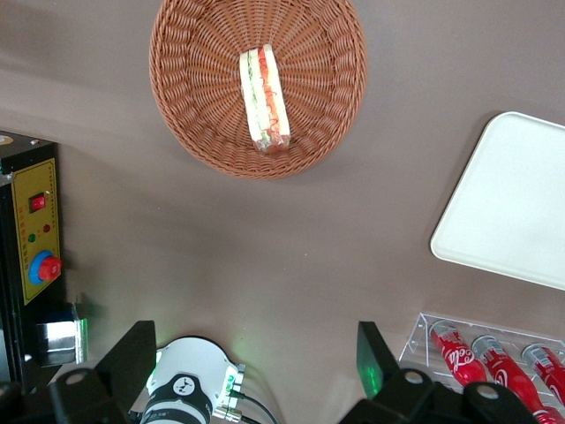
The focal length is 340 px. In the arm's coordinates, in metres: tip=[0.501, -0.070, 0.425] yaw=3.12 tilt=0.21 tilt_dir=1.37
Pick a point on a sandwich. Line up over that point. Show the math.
Sandwich: pixel (263, 98)
Spot straight below the gripper: (284, 158)
Offset right in the image: about -0.025 m
Offset up in the image: about 0.089 m
Image right, in the arm's axes = (cos(yaw), sin(yaw)) = (cos(3.12), sin(3.12)) = (-1.000, 0.022)
Image up, in the arm's axes = (-sin(yaw), cos(yaw)) = (-0.022, -1.000)
Move = offset right * image right + offset up * image up = -0.025 * (-1.000, 0.022) + 0.089 * (-0.022, -1.000) = (0.023, -0.090) m
Goal = tip + move = (0.501, -0.070) + (0.023, -0.090) = (0.524, -0.160) m
Length of the move = sqrt(0.023^2 + (-0.090)^2) = 0.093 m
Lined up before moving (within 0.02 m)? 0.093 >= 0.02, so no
